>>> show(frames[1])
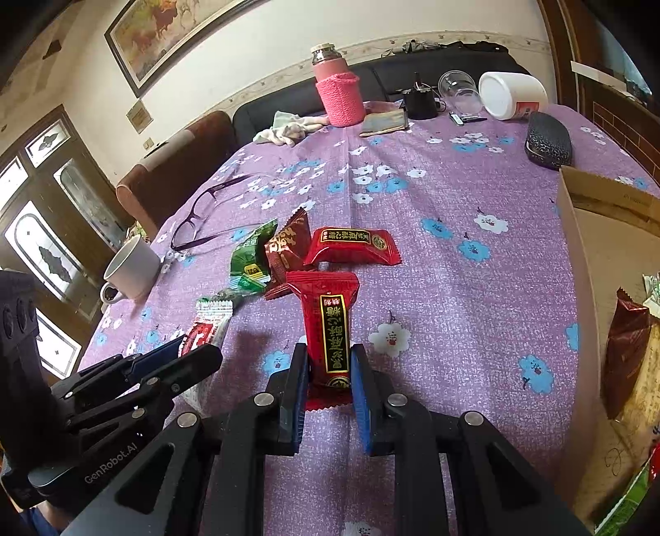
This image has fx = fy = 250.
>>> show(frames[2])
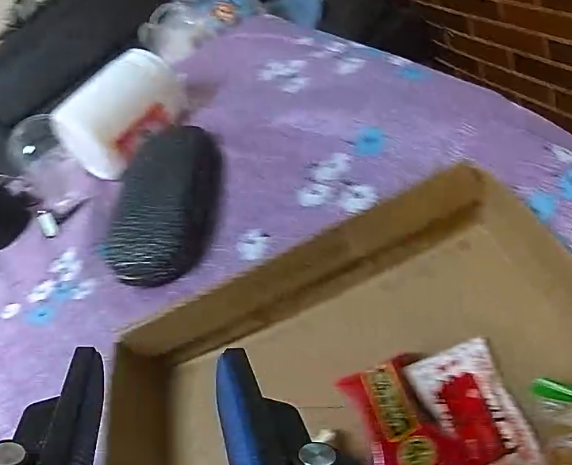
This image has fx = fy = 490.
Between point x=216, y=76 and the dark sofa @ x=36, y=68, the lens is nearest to point x=216, y=76.
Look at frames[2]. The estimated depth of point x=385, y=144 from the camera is 305 millimeters.
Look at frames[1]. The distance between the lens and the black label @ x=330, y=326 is 113 millimeters.
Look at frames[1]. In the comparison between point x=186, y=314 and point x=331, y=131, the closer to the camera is point x=186, y=314.
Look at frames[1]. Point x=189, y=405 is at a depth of 162 millimeters.
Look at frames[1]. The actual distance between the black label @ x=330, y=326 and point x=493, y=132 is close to 362 millimeters.
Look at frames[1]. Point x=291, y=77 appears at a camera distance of 1222 millimeters.
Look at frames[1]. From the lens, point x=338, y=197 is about 254 millimeters away.
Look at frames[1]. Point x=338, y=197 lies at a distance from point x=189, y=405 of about 241 millimeters.
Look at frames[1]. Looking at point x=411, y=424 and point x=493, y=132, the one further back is point x=493, y=132.
